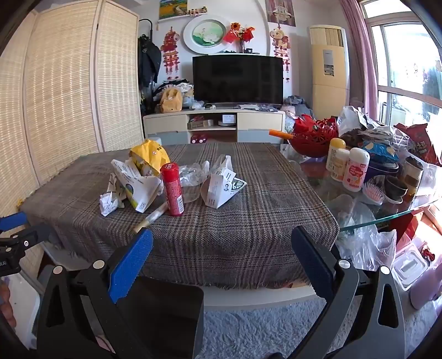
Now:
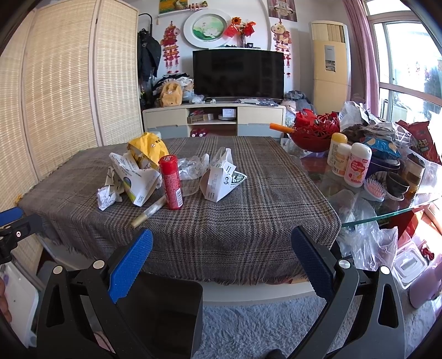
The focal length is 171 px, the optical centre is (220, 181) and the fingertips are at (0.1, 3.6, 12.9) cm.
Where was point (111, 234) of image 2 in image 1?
[113, 240]
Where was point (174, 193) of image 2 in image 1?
[175, 200]
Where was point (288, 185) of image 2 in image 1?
[287, 191]
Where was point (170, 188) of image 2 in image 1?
[172, 195]
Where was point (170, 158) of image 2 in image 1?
[171, 166]
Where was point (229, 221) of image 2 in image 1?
[229, 226]
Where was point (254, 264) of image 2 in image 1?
[253, 269]
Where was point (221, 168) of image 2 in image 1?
[221, 176]
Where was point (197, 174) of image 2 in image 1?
[198, 181]
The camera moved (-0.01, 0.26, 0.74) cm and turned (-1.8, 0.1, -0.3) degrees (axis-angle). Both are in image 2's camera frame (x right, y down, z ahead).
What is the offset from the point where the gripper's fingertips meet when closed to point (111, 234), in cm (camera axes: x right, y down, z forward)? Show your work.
Match in image 1: (113, 240)
Lens distortion: too large to triangulate
Depth by eye ~ 24.9 cm
Right of the camera ~ -19.6 cm
Down from the camera ~ 9.4 cm
Offset = (right, down, depth) - fingertips = (-19.6, 9.4, 24.9) - (0.1, 3.6, 12.9) = (-19.7, 5.8, 12.0) cm
If I closed now, would that point be between the fingertips? no
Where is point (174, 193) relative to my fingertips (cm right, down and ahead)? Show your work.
Match in image 1: (175, 200)
Lens distortion: small
Corrected for the turn = (175, 200) rotated by (1.8, -0.1, 0.3) degrees = (175, 194)
Shift in x = 175 - 174 = 1 px, too small to triangulate
Depth by eye ~ 27.0 cm
Right of the camera ~ -7.6 cm
Down from the camera ~ 1.9 cm
Offset = (right, down, depth) - fingertips = (-7.6, 1.9, 27.0) - (0.1, 3.6, 12.9) = (-7.7, -1.7, 14.1) cm
If I closed now, would that point be between the fingertips? no
